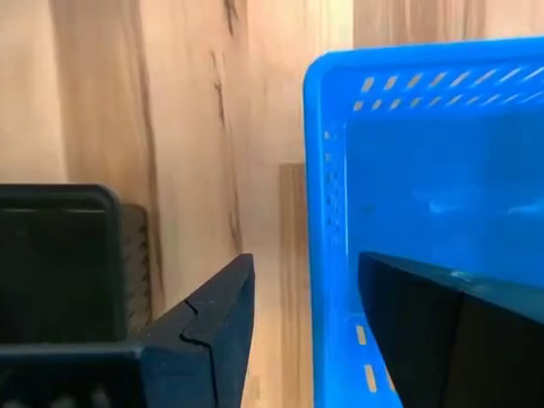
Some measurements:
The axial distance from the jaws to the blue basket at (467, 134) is 5.6 centimetres.
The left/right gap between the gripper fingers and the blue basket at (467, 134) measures 7.0 centimetres right.
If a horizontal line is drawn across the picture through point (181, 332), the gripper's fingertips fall above it.
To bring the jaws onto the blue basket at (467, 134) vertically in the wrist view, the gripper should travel 3.0 centimetres up.
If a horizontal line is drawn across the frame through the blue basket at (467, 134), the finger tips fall below it.
